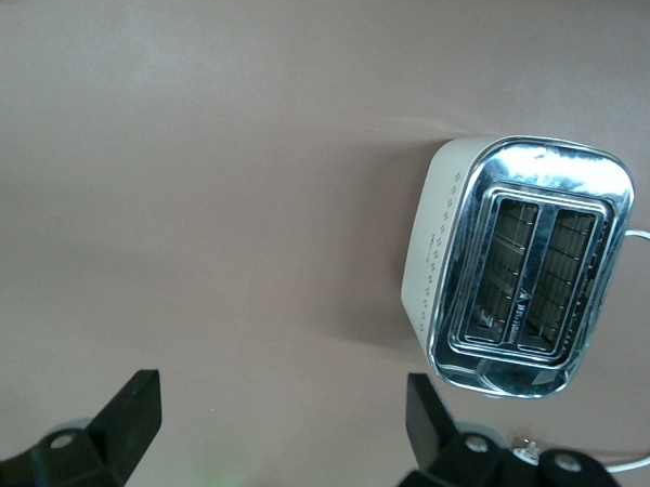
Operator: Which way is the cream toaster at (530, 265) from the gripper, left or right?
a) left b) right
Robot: b) right
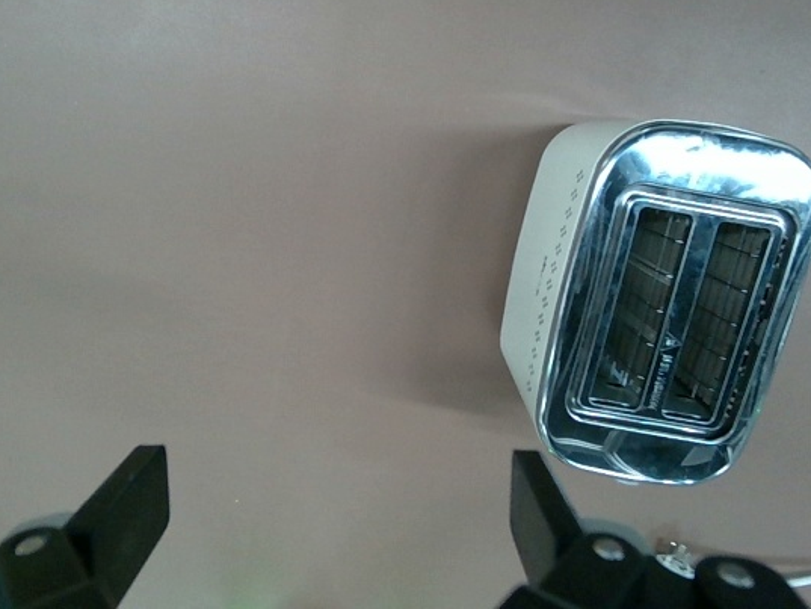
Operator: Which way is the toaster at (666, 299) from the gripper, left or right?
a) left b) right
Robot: b) right
